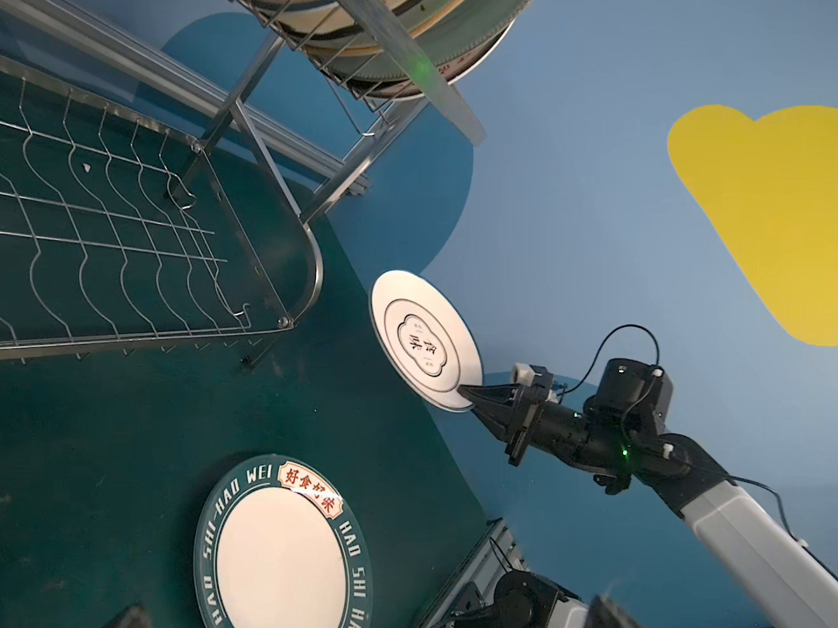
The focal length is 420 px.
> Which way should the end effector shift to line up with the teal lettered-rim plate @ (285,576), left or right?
Should be left.
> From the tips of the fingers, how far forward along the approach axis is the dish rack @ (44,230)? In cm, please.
Estimated 33 cm.
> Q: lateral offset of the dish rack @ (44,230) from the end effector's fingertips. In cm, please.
It's 28 cm left.
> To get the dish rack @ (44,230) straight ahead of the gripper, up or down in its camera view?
Up, toward the dish rack @ (44,230).
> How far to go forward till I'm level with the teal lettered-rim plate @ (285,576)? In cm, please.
Still 21 cm.
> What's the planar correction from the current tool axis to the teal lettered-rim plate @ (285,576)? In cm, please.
Move 7 cm left and 24 cm down.
